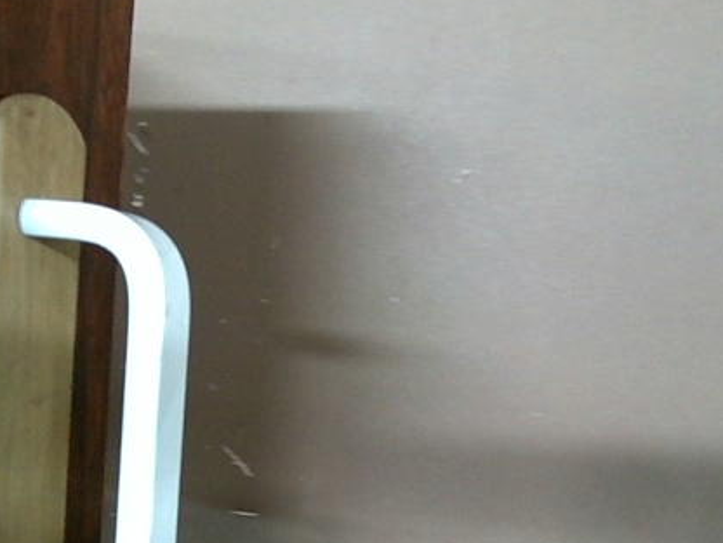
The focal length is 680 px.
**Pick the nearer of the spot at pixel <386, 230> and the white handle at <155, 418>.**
the white handle at <155, 418>

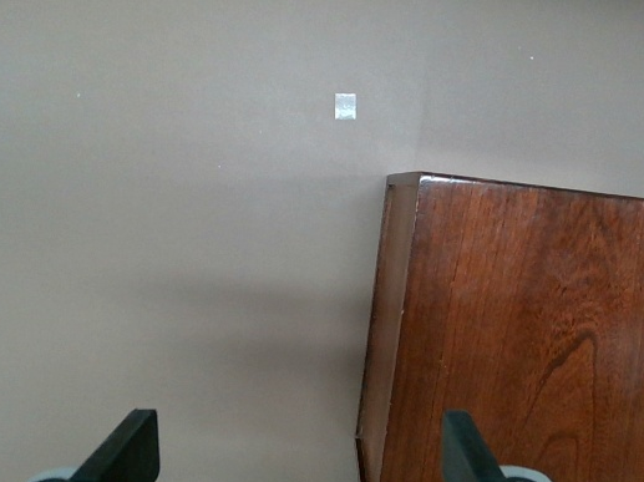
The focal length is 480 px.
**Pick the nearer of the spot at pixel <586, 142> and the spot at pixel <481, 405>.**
the spot at pixel <481, 405>

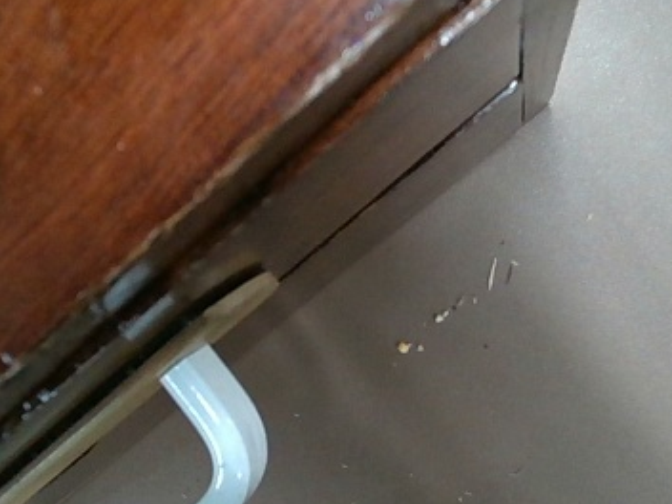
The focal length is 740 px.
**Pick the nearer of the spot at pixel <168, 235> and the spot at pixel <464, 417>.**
the spot at pixel <168, 235>

